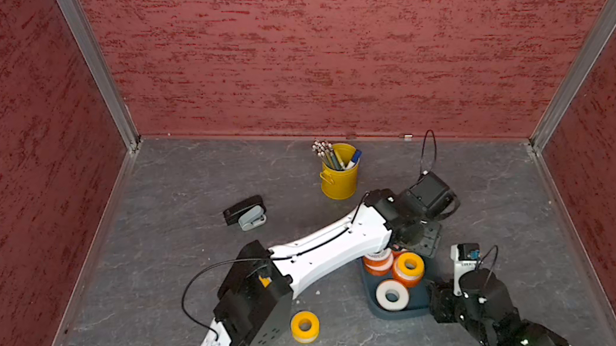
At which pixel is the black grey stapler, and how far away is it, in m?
(250, 214), 1.019 m
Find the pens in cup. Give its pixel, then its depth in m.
(324, 148), 0.979 m
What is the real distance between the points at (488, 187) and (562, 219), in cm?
20.7
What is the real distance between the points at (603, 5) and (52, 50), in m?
1.209
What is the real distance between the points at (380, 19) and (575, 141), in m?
0.609
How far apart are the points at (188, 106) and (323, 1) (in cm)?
48.6
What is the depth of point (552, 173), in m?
1.221
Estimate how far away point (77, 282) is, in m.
0.999
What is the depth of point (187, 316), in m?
0.540
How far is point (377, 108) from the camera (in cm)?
118.3
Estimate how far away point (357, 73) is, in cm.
109.7
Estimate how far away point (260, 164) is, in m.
1.174
